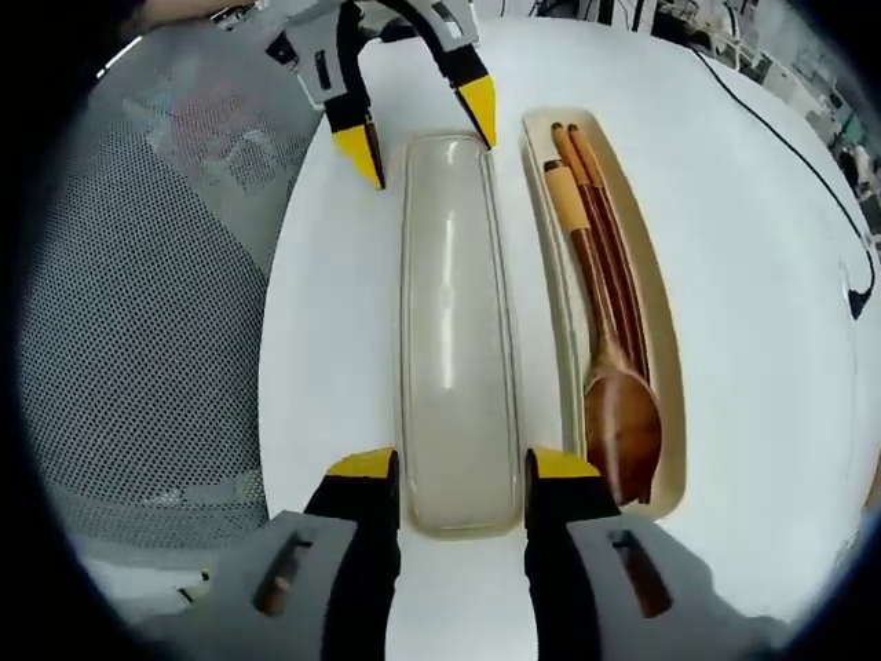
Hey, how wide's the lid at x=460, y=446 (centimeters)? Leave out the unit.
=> 5.0
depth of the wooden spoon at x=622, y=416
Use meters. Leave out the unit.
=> 0.104
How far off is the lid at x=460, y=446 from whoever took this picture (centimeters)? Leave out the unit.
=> 11.9
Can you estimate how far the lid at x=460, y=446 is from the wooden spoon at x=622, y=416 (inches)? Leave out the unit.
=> 2.8
